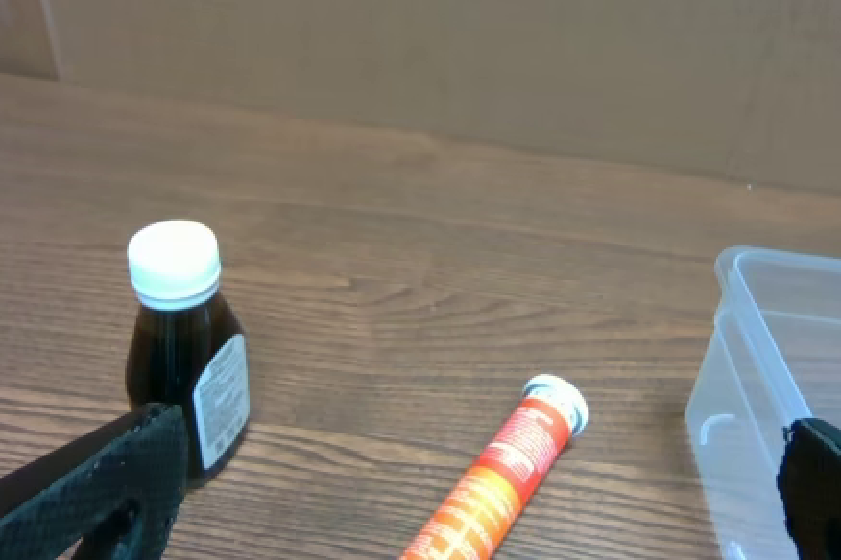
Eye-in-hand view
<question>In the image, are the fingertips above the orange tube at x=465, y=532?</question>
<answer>Yes.</answer>
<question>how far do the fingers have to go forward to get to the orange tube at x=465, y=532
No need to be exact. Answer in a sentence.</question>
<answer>Only counting the approach direction, the orange tube is forward of the fingertip plane by 8 centimeters.</answer>
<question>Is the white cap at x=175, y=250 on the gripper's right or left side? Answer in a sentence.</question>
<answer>To reach the white cap at x=175, y=250, the hand has to go left.</answer>
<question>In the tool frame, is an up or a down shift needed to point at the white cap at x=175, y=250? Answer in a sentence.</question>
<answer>To aim directly at the white cap at x=175, y=250, the end effector must shift, in its own frame, down.</answer>
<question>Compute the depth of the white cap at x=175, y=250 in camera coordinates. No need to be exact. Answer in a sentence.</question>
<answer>The white cap at x=175, y=250 appears at a camera distance of 22 centimeters.</answer>
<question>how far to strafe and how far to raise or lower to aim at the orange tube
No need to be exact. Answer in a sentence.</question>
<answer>To point right at the orange tube, I need to shift 1 centimeter left and 13 centimeters down.</answer>
